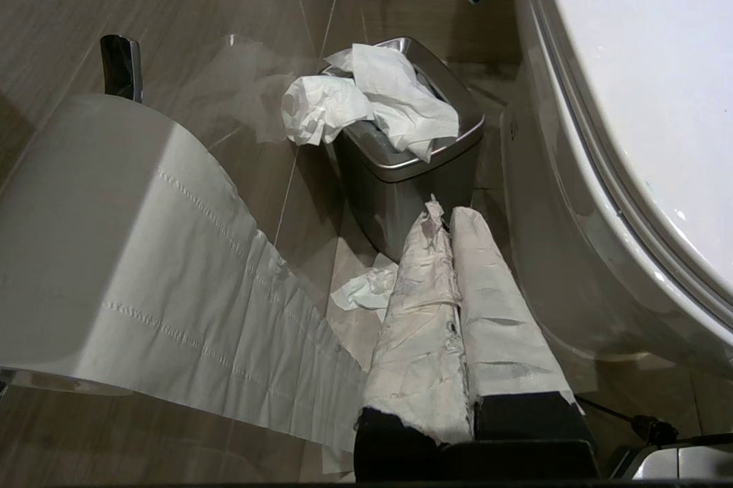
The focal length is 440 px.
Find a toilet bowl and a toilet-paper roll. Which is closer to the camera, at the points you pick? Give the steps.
Toilet bowl: at (671, 119), depth ≈ 36.2 cm
Toilet-paper roll: at (137, 295), depth ≈ 15.4 cm
Compare the depths: 15.4 < 36.2
Closer: toilet-paper roll
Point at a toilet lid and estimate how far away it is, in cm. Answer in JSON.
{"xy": [707, 75], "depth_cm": 38.0}
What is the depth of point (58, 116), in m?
0.159
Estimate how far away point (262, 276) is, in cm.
25.7
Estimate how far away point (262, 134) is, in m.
0.476
